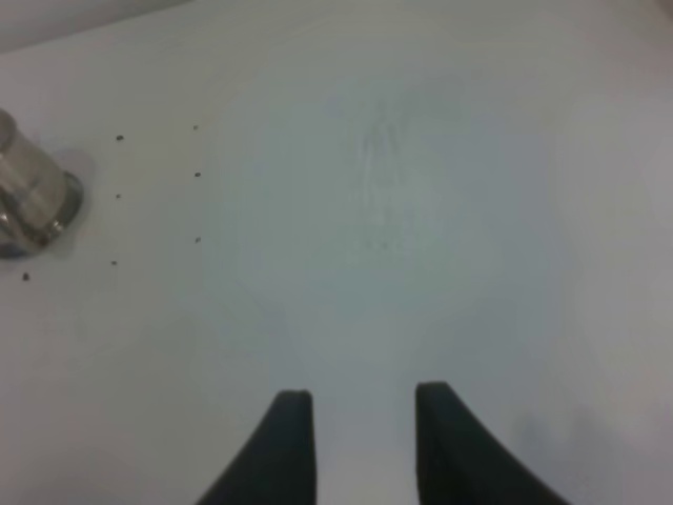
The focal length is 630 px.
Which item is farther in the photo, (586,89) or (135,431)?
(586,89)

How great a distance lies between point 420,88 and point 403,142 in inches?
2.55

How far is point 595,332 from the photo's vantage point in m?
0.39

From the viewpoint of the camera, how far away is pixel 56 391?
0.44 m

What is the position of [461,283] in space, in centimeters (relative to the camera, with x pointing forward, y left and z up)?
(42.9, -8.6, -1.8)

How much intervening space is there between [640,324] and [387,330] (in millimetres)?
154

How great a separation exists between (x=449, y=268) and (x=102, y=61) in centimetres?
44.3

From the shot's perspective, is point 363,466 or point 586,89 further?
point 586,89

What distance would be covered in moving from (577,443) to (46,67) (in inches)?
24.33

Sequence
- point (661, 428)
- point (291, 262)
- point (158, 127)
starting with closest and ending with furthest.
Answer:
point (661, 428) → point (291, 262) → point (158, 127)

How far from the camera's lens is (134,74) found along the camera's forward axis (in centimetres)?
63.9

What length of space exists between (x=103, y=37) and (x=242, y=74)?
0.19 meters

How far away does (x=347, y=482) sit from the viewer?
1.206ft

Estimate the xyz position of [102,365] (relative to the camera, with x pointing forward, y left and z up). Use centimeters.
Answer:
(44.5, 16.1, -7.6)

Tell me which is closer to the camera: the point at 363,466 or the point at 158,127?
the point at 363,466

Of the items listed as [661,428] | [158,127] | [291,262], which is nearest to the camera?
[661,428]

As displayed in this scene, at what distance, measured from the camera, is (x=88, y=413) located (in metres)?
0.42

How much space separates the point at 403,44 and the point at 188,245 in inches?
10.89

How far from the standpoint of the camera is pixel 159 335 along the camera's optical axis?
1.477 ft

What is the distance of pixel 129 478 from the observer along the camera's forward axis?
1.289 ft

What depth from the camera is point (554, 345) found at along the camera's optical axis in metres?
0.39

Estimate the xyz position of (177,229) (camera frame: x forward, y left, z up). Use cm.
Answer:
(50.5, 12.5, 2.1)

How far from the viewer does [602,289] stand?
40.6cm
